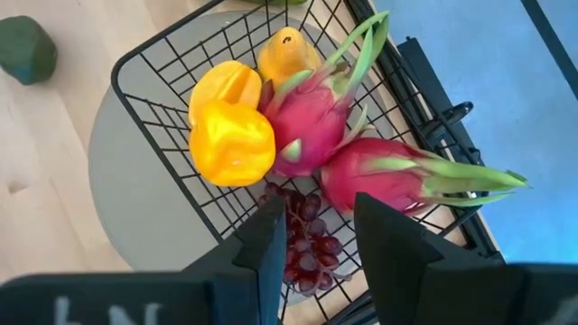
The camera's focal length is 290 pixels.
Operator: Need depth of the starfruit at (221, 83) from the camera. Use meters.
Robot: 0.318 m.
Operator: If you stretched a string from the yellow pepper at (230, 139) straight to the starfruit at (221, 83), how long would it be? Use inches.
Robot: 4.1 in.
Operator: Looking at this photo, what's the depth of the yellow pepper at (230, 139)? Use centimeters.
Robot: 24.1 cm.
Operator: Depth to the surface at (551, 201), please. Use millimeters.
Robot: 1167 mm.
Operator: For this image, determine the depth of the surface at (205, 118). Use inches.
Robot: 9.6 in.
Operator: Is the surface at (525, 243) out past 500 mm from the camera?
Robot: Yes.
